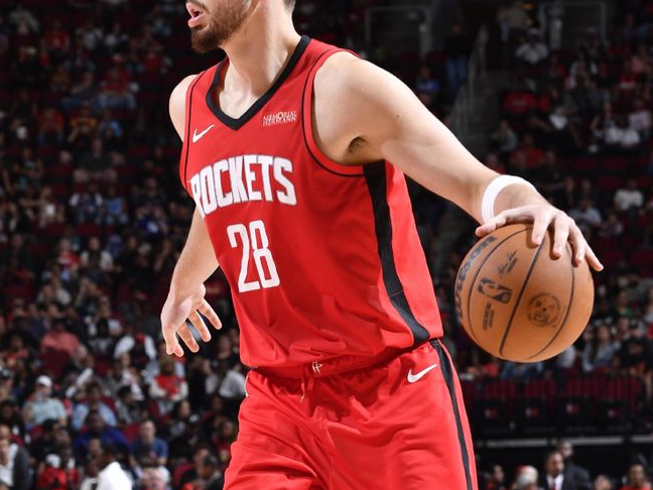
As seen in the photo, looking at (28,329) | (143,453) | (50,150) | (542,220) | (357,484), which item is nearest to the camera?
(542,220)

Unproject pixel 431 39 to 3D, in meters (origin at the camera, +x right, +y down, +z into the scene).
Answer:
(1.71, -3.32, 21.12)

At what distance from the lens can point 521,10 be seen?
20.6 metres

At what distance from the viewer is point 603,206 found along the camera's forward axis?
1698 cm

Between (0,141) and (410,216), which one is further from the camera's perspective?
(0,141)

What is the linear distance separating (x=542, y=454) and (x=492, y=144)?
6.32m

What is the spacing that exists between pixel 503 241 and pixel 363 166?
532mm

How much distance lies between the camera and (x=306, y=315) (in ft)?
11.0

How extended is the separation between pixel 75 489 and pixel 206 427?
169cm

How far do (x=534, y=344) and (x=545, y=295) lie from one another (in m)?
0.16

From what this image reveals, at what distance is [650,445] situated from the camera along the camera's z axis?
13.2 meters

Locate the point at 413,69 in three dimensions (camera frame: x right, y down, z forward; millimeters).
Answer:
(1321, -2665, 19755)

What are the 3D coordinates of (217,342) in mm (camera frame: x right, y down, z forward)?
(-1235, 1098, 14675)

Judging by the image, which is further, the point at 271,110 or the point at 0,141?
the point at 0,141

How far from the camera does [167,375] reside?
1348cm

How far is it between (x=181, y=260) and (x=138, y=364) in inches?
397

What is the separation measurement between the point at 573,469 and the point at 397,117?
359 inches

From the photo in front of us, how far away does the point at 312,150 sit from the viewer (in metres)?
3.24

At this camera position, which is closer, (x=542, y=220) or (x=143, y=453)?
(x=542, y=220)

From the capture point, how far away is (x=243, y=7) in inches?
135

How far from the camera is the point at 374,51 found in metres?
19.8

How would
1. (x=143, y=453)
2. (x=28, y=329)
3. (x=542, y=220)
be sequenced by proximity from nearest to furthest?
(x=542, y=220)
(x=143, y=453)
(x=28, y=329)

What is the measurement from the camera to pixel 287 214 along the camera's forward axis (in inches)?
130
